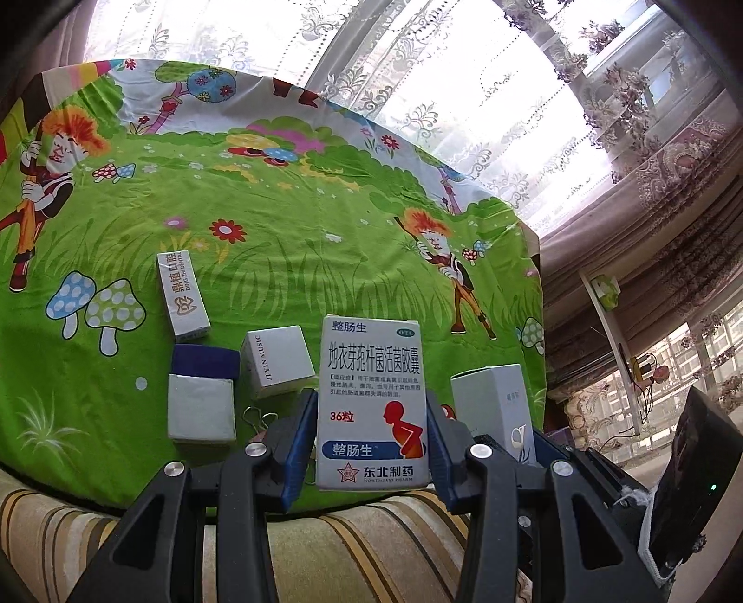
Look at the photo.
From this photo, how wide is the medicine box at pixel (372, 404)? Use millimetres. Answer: 41 mm
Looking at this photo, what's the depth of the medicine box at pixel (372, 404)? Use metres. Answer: 0.103 m
